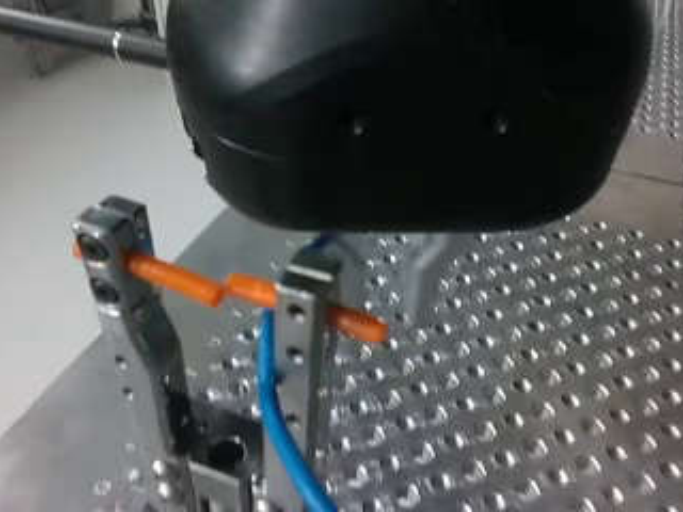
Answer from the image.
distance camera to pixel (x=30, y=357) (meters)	1.17
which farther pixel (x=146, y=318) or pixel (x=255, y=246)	pixel (x=255, y=246)
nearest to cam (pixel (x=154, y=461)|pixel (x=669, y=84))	pixel (x=154, y=461)
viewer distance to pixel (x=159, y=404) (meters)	0.09
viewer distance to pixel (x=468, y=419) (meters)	0.26
